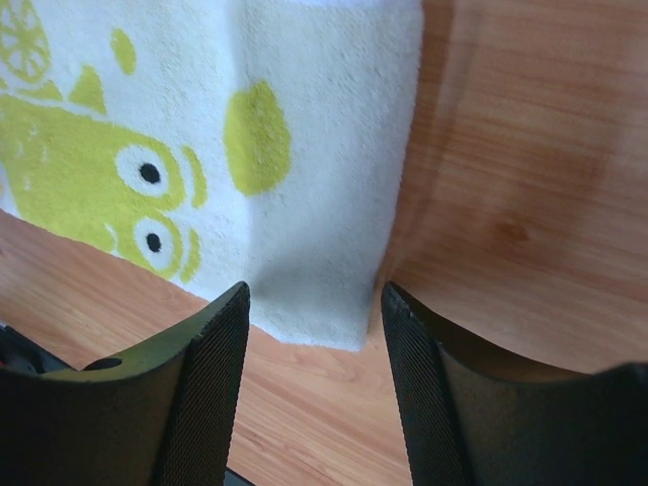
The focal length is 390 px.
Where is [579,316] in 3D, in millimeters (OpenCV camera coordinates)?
(81, 23, 121)

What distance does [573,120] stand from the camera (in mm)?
99

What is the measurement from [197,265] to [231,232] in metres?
0.028

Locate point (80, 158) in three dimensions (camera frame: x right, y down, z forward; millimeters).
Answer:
(-105, -36, 171)

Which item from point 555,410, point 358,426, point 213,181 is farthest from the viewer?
point 358,426

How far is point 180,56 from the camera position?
12.7 cm

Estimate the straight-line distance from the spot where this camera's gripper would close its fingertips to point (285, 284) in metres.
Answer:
0.014

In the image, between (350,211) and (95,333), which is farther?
(95,333)

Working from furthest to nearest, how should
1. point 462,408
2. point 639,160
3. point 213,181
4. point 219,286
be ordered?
point 219,286 > point 213,181 > point 639,160 > point 462,408

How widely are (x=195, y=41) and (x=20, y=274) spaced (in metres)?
0.294

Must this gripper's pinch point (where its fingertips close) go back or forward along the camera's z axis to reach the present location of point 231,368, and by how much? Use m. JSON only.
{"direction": "back", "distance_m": 0.029}

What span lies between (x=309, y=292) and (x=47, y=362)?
1.166ft

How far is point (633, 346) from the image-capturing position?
4.62 inches

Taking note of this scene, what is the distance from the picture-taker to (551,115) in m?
0.100

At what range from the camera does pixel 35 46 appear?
15.7 centimetres

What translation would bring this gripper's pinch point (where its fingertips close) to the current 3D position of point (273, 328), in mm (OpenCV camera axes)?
(-18, 16, 16)

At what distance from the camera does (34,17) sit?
0.150 m

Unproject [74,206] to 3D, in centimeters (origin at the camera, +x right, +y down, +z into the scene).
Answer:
(-11.6, -1.7, 18.3)

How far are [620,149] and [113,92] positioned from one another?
0.165 metres

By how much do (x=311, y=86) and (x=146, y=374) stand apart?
0.085 meters

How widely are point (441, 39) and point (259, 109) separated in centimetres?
5.6

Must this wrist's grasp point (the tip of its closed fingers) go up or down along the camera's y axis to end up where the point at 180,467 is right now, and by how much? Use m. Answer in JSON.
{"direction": "down", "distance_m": 0.025}

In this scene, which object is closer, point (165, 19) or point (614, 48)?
point (614, 48)

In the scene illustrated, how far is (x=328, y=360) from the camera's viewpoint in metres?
0.186

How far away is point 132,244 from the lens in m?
0.182

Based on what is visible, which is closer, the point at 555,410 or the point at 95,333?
the point at 555,410

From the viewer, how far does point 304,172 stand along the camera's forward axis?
12.7 centimetres
